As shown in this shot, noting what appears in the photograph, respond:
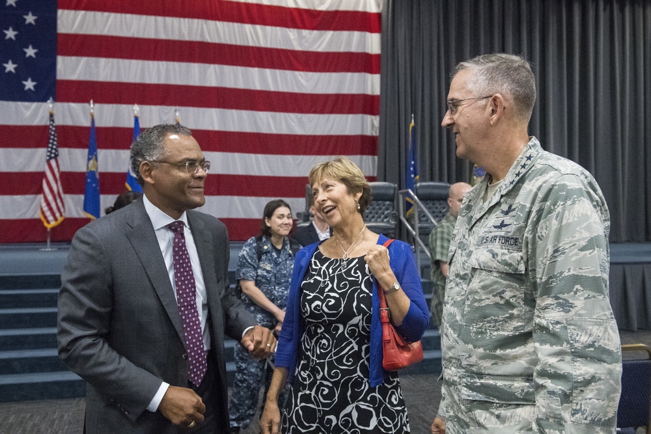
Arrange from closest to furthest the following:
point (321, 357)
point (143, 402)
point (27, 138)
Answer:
1. point (143, 402)
2. point (321, 357)
3. point (27, 138)

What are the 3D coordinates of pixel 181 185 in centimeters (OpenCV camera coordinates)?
(-44, -9, 181)

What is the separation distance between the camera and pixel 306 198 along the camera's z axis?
723 cm

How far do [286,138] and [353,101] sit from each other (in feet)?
3.80

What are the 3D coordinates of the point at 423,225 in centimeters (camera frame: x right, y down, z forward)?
(120, 10, 732)

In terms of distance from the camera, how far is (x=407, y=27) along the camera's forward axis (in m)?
8.91

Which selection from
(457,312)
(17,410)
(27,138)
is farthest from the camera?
(27,138)

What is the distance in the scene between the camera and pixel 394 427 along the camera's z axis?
1.96 metres

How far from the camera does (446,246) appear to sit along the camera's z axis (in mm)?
4004

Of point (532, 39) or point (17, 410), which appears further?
point (532, 39)

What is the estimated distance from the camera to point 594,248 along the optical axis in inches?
41.3

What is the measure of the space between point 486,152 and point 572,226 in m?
0.29

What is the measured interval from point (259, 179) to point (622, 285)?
4825mm

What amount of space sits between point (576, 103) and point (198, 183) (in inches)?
362

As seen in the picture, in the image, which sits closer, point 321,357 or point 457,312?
point 457,312

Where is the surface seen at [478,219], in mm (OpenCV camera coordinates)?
(333, 6, 1302)

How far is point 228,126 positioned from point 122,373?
23.4 ft

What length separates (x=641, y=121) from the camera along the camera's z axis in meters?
9.95

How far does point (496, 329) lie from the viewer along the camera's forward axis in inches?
46.4

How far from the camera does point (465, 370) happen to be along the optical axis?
1.25 metres

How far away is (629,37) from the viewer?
991cm

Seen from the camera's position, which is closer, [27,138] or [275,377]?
[275,377]

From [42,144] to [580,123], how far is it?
8.22m
